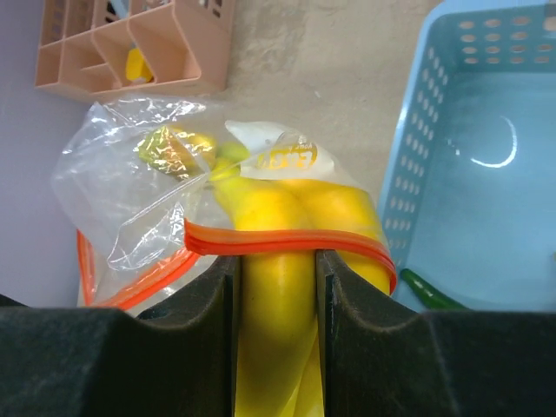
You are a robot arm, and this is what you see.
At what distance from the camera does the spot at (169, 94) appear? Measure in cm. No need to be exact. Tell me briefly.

I'd say 46 centimeters.

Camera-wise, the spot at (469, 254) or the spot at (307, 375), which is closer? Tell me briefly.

The spot at (307, 375), it seems.

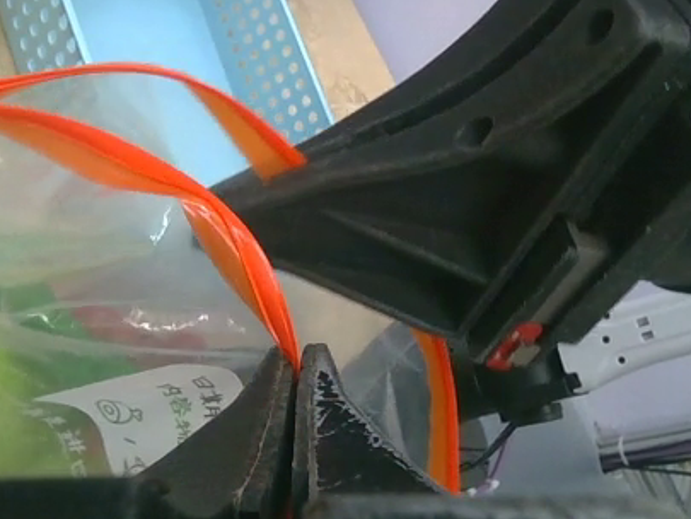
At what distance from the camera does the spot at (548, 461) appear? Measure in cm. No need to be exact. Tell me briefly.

I'd say 76 centimeters.

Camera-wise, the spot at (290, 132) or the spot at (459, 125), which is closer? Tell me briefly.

The spot at (459, 125), it seems.

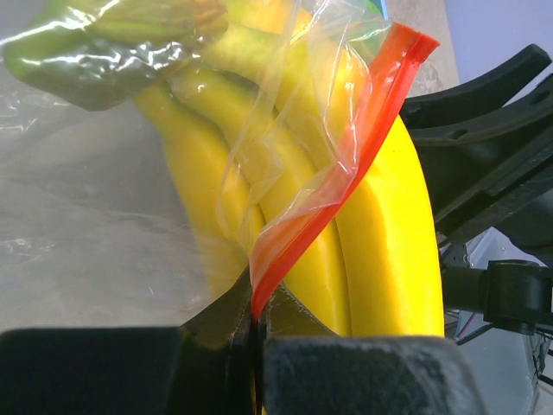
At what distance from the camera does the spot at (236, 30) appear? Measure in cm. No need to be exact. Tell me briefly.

I'd say 15 centimeters.

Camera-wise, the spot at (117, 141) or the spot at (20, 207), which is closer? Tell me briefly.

The spot at (20, 207), it seems.

